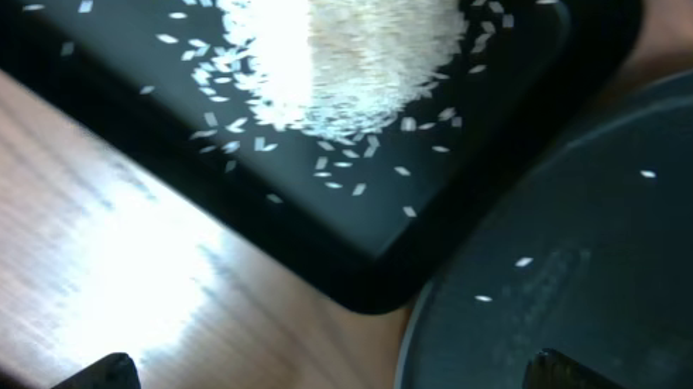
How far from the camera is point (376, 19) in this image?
21.7 cm

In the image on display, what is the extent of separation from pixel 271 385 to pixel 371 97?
174 millimetres

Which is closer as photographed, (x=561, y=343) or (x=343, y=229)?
(x=343, y=229)

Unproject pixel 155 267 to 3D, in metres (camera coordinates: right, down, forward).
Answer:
(-0.101, 0.038, 0.238)

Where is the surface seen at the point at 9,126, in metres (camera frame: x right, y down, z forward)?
(-0.159, -0.032, 0.211)

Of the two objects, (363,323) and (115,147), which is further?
(363,323)

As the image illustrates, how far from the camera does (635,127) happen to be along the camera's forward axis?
0.804 ft

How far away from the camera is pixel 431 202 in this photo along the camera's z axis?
24.3cm

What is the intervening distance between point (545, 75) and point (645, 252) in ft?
0.410

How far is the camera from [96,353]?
24.6 centimetres

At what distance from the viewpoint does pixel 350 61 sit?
22.1cm

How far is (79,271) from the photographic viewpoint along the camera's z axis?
9.19 inches

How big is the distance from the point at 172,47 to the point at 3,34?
0.232ft

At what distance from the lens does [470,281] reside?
25.6 centimetres

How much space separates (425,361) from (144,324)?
161 mm

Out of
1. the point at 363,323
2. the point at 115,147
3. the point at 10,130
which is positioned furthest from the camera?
the point at 363,323

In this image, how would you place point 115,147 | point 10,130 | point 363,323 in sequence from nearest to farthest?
point 115,147
point 10,130
point 363,323

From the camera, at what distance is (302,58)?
218 mm

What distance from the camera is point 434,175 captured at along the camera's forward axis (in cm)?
24.1

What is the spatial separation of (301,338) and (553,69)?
19.5 cm

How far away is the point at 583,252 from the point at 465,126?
0.104 m

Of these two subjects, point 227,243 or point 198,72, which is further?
point 227,243

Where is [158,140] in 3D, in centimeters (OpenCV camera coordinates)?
(-8.9, -2.6, 21.5)
